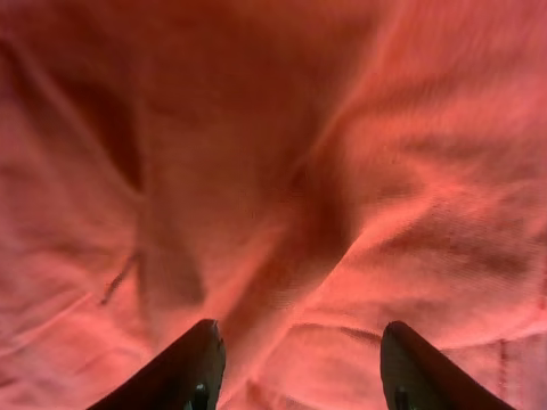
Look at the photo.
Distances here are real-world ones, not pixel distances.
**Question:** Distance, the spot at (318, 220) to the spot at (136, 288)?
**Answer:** 8.2 cm

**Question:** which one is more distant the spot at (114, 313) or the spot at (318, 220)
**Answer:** the spot at (114, 313)

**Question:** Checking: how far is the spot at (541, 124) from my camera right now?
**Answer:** 9.7 cm

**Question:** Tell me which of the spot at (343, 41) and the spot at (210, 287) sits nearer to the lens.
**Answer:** the spot at (343, 41)

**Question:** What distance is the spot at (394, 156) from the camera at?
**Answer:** 11.0 cm

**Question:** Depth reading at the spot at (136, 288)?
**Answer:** 15.5 cm

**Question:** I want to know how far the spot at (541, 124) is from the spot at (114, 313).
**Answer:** 17.3 cm

